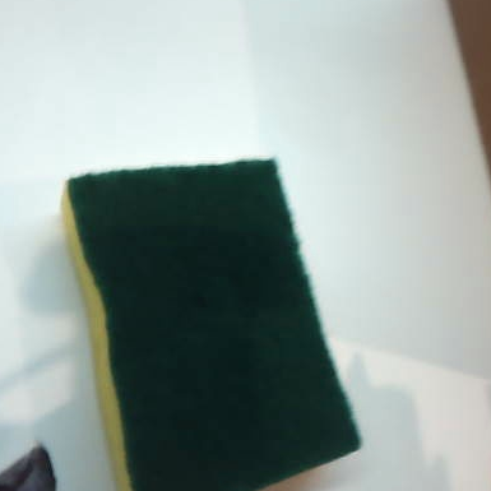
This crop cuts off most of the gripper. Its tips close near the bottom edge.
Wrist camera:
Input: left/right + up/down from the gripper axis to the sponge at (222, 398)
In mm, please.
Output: 23 left; 44 down
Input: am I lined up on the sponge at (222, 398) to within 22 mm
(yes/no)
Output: no
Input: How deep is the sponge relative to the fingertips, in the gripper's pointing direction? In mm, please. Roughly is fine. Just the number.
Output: 60
